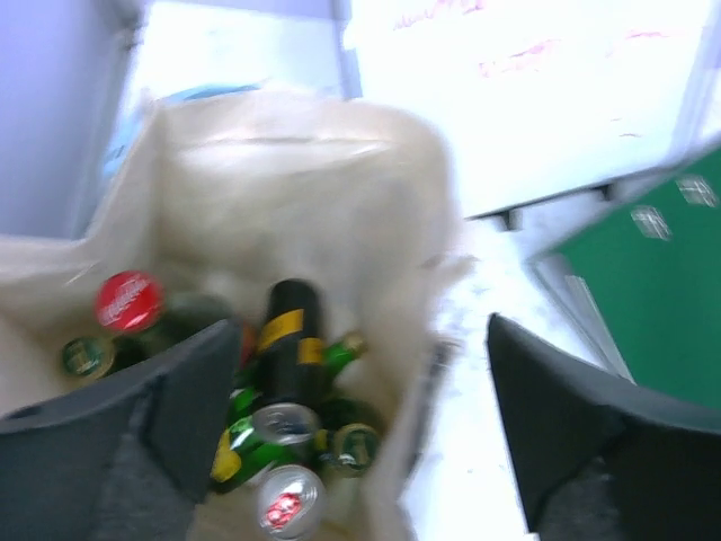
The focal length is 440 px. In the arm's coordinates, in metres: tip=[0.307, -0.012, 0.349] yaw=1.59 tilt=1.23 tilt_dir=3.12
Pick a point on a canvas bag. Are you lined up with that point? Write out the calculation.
Canvas bag: pixel (303, 168)
Going straight down, the gripper lands at: (331, 395)
Gap right in the image ≈ -0.028 m
Gap up in the image ≈ 0.133 m
Image right, in the arm's axes = (cos(yaw), sin(yaw)) = (cos(1.59), sin(1.59)) = (-0.019, 1.000)
Image up, in the arm's axes = (-sin(yaw), cos(yaw)) = (-1.000, -0.019)
Move = gap right × image right + gap up × image up = -0.028 × (-0.019, 1.000) + 0.133 × (-1.000, -0.019) = (-0.132, -0.031) m
New position = tip + move = (0.307, -0.012) + (-0.132, -0.031) = (0.175, -0.043) m
Distance to move = √((-0.132)² + (-0.031)²) = 0.136 m
Lined up (within 0.02 m)? 0.136 ≥ 0.02, so no
